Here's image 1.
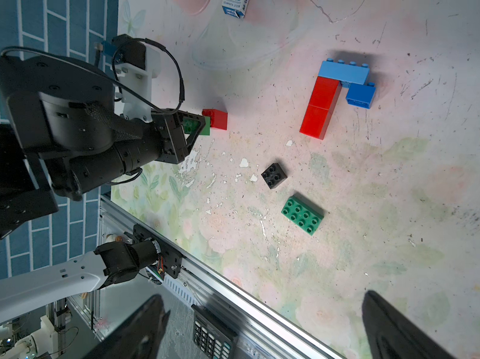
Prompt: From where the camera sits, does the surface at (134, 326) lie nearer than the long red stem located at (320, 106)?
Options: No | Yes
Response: Yes

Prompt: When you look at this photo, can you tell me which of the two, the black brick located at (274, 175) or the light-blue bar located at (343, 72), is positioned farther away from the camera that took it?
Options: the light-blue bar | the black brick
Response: the black brick

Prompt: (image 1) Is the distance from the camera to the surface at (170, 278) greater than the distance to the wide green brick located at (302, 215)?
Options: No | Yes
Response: Yes

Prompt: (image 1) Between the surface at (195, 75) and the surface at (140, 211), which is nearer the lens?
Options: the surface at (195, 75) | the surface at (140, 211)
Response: the surface at (195, 75)

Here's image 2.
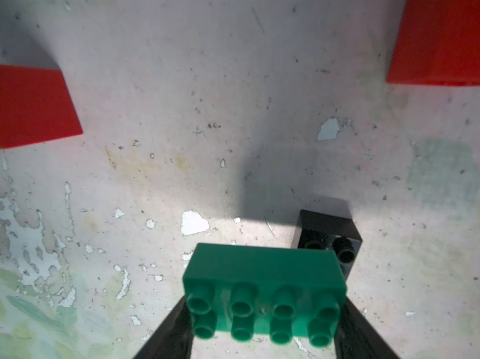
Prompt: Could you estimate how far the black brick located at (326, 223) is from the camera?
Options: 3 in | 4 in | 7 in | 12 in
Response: 4 in

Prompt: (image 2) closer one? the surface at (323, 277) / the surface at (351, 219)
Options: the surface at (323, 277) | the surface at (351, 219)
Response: the surface at (323, 277)

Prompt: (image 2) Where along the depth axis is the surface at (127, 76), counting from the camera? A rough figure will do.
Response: 5 in

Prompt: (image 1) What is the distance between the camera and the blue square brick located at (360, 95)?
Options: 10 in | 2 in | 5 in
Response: 10 in

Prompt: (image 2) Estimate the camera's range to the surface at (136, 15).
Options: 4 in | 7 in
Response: 4 in

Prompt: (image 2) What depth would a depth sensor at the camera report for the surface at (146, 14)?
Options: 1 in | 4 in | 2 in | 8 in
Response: 4 in

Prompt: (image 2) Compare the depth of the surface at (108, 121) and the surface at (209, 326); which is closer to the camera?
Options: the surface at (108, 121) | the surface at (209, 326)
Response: the surface at (209, 326)

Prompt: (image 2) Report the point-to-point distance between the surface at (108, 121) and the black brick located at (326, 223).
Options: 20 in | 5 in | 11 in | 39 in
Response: 5 in

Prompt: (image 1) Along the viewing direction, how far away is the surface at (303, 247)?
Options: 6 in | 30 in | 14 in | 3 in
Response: 14 in

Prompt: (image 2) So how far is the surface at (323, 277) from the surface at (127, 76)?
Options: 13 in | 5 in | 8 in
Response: 5 in

